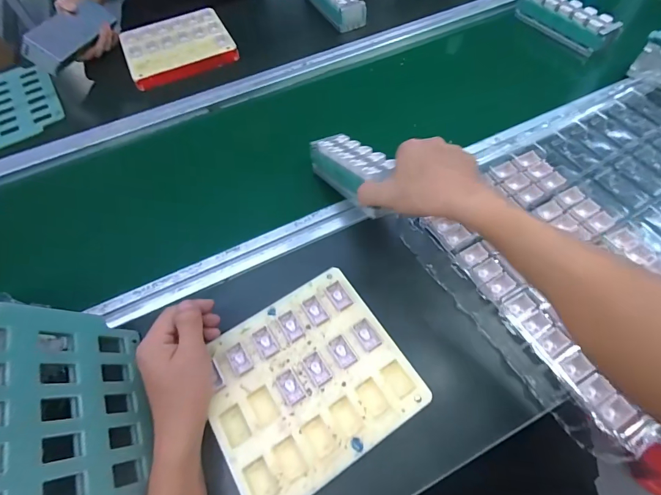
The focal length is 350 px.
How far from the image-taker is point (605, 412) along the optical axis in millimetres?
346

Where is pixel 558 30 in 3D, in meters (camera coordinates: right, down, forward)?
(0.454, -0.431, 0.688)

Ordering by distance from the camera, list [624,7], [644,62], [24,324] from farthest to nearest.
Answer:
[624,7], [644,62], [24,324]

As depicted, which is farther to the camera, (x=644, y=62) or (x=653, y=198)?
(x=644, y=62)

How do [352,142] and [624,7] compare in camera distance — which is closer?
[352,142]

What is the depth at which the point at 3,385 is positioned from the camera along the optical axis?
11.19 inches

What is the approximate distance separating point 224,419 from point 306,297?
0.149 meters

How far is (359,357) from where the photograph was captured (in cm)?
37.1

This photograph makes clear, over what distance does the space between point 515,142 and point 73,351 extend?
61.8 cm

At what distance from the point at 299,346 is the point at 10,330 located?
256mm

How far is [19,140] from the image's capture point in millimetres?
611

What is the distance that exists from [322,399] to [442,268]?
211mm

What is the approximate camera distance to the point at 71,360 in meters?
0.338

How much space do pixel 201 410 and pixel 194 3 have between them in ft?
3.530

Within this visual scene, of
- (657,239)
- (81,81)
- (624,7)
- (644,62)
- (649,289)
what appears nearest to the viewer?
(649,289)

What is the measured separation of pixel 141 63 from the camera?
665mm

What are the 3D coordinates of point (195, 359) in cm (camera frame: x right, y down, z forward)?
(-12.9, 10.8, 33.6)

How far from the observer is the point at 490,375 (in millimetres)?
382

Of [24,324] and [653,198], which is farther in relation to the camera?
[653,198]

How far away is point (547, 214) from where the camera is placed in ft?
1.496

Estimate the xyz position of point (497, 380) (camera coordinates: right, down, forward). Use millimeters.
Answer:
(182, 145, 378)

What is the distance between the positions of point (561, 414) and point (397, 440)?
0.553 ft

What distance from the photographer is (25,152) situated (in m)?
0.605
